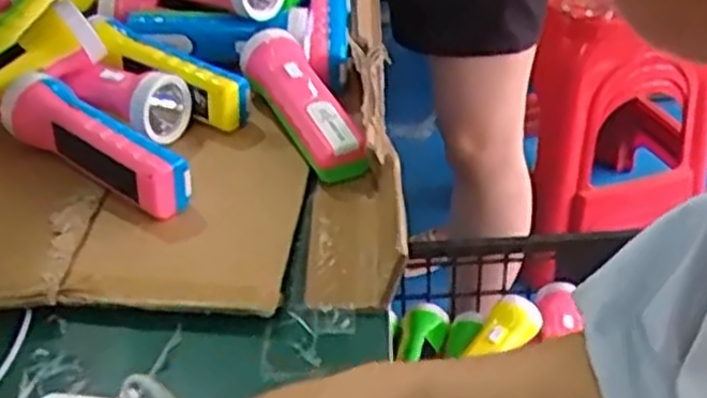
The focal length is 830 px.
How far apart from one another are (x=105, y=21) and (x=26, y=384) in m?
0.35

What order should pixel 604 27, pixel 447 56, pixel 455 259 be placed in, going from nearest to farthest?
pixel 455 259 → pixel 447 56 → pixel 604 27

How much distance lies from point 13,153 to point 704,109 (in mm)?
1237

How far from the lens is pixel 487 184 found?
1.19 metres

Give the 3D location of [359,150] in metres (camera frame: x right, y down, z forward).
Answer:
(0.004, -0.035, 0.591)

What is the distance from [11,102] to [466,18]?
0.62m

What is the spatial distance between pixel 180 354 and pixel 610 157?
5.058ft

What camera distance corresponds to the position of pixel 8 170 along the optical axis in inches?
26.49

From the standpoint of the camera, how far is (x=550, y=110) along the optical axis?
1.46 metres

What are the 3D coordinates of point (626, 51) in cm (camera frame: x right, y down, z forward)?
(46.2, -24.9, 140.9)

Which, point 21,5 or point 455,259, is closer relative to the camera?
point 21,5

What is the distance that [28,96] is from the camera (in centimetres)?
59.2

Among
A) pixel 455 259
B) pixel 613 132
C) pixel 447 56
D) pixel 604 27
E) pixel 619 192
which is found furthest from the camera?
pixel 613 132

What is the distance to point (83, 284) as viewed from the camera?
1.643ft

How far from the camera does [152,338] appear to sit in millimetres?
482

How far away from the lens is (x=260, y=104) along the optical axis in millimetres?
703

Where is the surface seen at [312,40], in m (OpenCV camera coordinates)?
(-0.034, -0.133, 0.695)

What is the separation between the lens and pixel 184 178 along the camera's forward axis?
0.56m

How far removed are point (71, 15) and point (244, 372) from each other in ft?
1.01

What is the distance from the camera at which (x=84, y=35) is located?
2.006ft

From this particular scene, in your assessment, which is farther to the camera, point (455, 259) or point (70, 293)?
point (455, 259)

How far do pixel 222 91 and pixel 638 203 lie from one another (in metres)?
1.12
